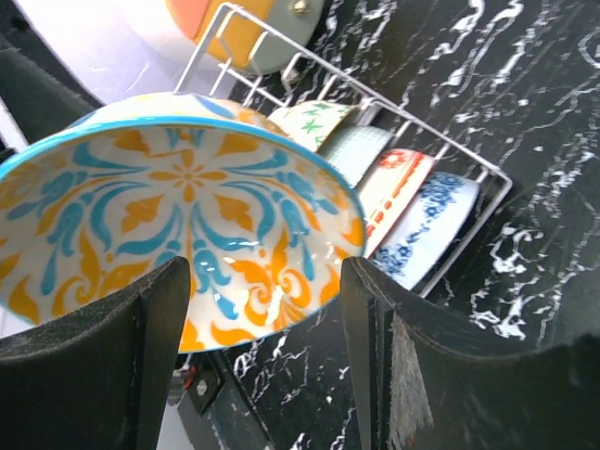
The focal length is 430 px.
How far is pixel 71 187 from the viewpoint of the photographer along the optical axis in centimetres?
14.2

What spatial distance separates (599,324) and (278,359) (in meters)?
0.33

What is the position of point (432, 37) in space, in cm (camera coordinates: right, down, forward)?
(14.7, -20.8, 47.0)

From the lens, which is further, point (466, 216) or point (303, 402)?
point (303, 402)

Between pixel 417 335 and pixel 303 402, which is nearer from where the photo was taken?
pixel 417 335

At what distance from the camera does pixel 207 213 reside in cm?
17.9

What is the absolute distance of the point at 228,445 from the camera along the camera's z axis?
54.9 centimetres

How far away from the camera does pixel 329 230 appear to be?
0.16 meters

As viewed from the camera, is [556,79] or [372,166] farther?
[556,79]

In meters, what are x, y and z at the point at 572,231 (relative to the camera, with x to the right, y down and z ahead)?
(0.209, 0.005, 0.331)

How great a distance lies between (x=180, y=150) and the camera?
0.15m

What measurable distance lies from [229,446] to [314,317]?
212 mm

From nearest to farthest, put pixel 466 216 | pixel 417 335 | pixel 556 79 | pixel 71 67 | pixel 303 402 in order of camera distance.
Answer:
pixel 417 335
pixel 466 216
pixel 556 79
pixel 303 402
pixel 71 67

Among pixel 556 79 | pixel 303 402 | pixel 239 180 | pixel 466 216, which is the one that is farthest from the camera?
pixel 303 402

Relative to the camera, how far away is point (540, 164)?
0.36 meters

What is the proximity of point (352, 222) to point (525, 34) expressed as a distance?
1.189 feet

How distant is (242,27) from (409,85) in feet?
0.73

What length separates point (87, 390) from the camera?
72mm

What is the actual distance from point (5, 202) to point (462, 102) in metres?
0.41

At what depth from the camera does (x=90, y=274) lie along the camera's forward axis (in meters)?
0.16

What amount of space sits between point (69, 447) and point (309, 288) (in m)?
0.11

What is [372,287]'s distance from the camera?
0.11 meters

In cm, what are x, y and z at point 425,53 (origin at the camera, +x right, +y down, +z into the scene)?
(14.0, -19.0, 47.1)
